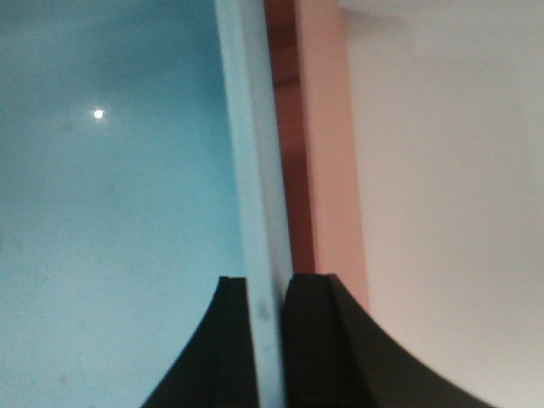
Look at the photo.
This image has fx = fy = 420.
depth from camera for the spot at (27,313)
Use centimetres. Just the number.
21.0
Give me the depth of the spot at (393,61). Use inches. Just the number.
10.7
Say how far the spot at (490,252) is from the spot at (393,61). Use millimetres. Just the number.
130
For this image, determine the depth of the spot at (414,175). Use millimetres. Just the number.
265
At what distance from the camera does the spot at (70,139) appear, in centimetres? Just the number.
20.8
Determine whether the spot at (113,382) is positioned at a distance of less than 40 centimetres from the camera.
yes
